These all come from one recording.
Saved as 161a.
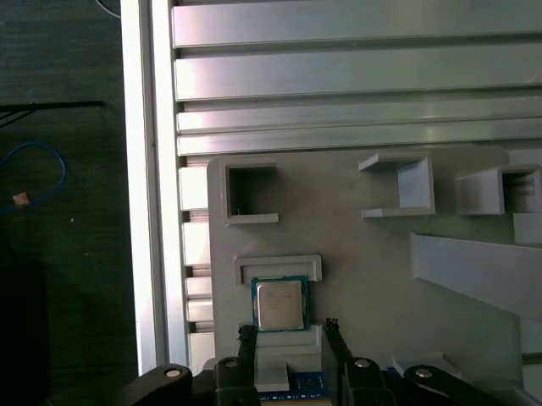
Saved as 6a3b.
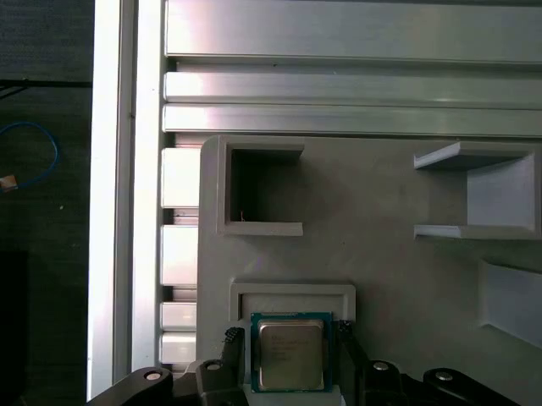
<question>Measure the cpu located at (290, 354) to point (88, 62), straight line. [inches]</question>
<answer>46.3 inches</answer>
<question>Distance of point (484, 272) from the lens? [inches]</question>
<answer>6.5 inches</answer>
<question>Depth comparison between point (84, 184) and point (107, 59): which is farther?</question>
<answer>Point (84, 184)</answer>
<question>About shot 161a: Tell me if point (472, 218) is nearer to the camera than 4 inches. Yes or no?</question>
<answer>No</answer>
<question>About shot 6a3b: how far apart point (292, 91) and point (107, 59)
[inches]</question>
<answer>3.9 inches</answer>
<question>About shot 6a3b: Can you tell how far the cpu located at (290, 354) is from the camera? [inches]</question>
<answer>6.0 inches</answer>
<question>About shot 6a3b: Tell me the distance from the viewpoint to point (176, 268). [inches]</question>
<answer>6.8 inches</answer>
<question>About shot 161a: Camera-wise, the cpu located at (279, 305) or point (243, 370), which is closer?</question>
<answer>Point (243, 370)</answer>
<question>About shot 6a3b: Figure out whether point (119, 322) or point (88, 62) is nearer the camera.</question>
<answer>Point (119, 322)</answer>
